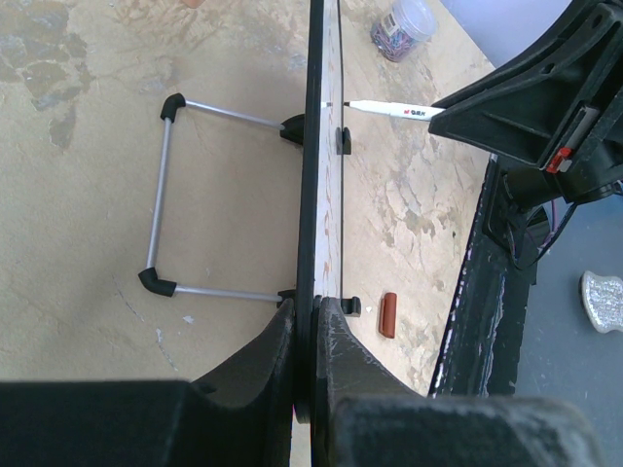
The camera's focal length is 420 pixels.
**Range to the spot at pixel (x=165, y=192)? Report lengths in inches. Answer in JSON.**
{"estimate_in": 12.3}

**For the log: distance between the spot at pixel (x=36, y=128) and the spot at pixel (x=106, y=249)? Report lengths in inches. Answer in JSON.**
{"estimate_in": 3.5}

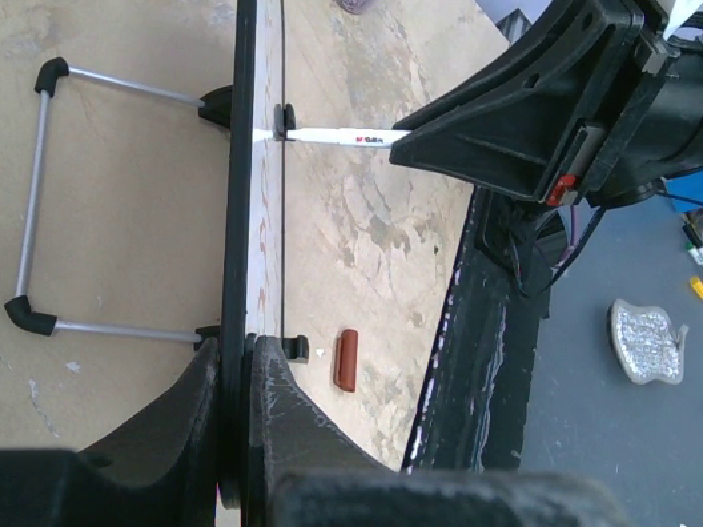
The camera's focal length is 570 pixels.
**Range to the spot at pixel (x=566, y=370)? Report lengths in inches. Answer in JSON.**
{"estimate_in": 23.2}

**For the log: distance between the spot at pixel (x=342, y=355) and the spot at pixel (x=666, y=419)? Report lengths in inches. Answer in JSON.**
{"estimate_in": 19.4}

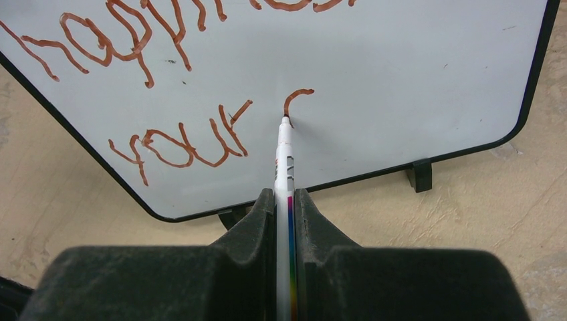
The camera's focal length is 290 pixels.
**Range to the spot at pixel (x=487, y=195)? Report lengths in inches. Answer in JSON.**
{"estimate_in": 9.2}

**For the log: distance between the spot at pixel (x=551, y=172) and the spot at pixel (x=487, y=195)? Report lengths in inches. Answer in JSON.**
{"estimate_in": 2.0}

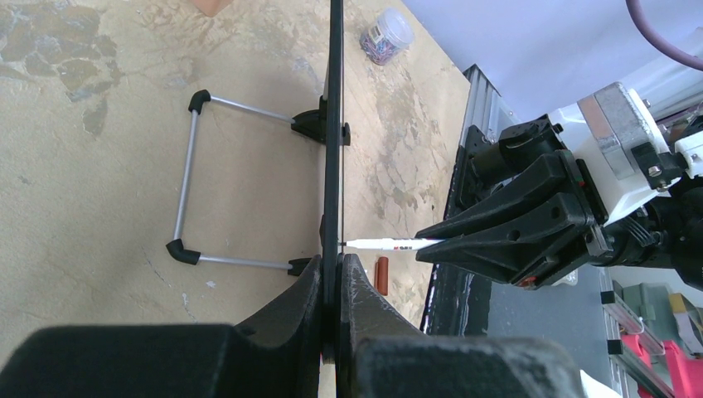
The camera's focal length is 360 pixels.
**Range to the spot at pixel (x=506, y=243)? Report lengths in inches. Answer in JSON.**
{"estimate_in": 9.8}

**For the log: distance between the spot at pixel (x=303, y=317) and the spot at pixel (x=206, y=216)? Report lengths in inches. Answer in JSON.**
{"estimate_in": 9.6}

